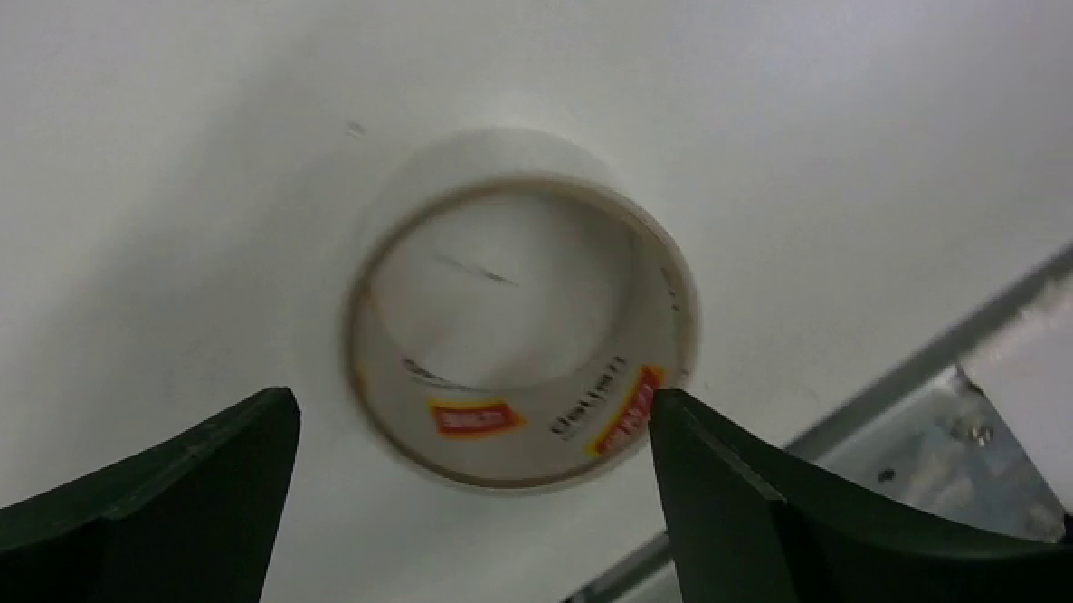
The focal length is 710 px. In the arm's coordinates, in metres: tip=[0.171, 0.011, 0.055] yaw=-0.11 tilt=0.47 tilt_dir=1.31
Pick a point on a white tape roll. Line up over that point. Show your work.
White tape roll: pixel (523, 310)
Spot straight below the gripper: (463, 300)
Offset right in the image ≈ 0.018 m
Offset up in the image ≈ -0.004 m
Image right, in the arm's axes = (cos(yaw), sin(yaw)) = (cos(-0.11), sin(-0.11)) = (0.994, -0.110)
Image up, in the arm's axes = (-sin(yaw), cos(yaw)) = (0.110, 0.994)
Move = offset right × image right + offset up × image up = 0.018 × (0.994, -0.110) + (-0.004) × (0.110, 0.994) = (0.017, -0.006) m
New position = tip + move = (0.171, 0.011) + (0.017, -0.006) = (0.188, 0.005) m
Distance to move = √(0.017² + (-0.006)²) = 0.018 m
Lined up already (within 0.02 m)? 0.018 < 0.02, so yes
